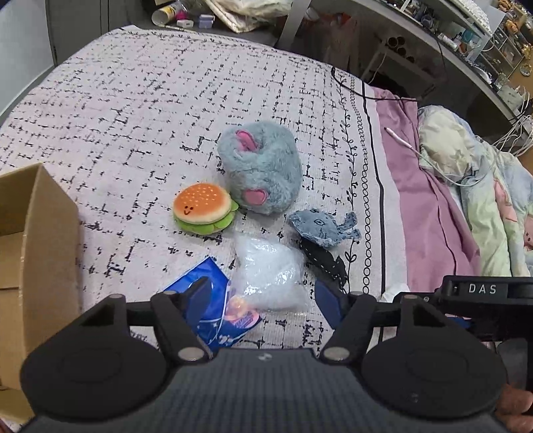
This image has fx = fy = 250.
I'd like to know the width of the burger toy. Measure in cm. 5.4 cm
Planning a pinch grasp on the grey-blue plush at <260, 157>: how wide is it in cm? 7.0 cm
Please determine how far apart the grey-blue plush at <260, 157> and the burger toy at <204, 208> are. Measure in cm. 6.6 cm
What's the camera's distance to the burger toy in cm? 21.0 cm
